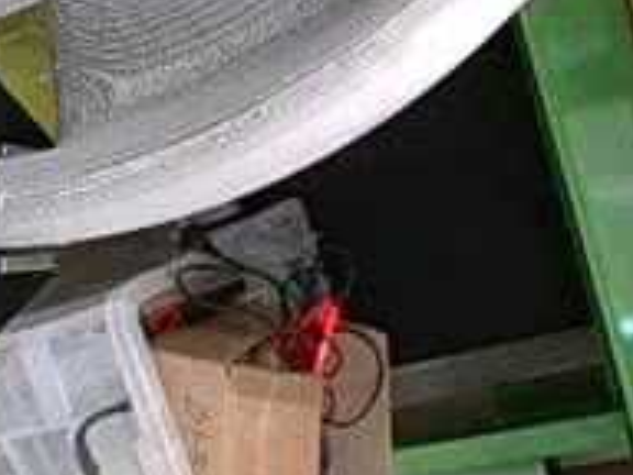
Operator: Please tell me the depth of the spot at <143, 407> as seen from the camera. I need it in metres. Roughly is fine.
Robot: Depth: 0.71 metres.
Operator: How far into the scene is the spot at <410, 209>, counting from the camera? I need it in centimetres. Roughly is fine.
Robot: 124 centimetres from the camera.
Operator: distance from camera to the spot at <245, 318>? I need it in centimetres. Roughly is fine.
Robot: Its depth is about 82 centimetres.
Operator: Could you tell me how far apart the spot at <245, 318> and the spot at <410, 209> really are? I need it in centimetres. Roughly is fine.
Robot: Looks like 50 centimetres.
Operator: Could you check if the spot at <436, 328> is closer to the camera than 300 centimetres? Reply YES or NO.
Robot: YES
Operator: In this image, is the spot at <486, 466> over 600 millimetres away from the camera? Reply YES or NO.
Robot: YES
